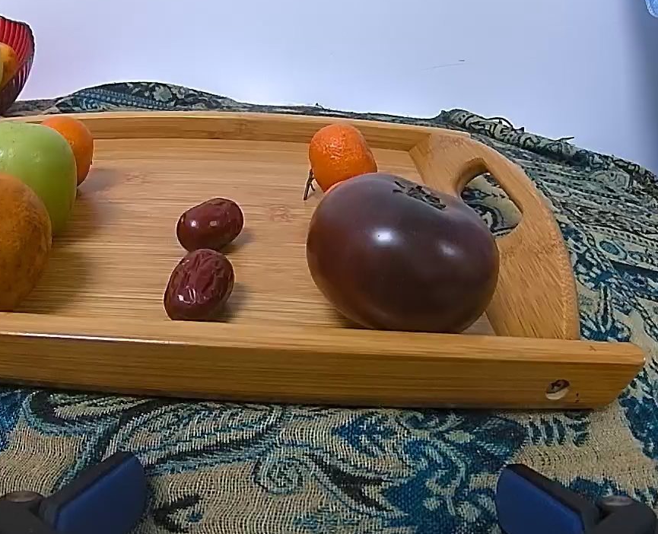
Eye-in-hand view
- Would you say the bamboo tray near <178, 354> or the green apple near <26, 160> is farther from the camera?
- The green apple.
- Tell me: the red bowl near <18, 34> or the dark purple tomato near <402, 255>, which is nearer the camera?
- The dark purple tomato.
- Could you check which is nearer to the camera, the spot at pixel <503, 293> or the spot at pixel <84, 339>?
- The spot at pixel <84, 339>.
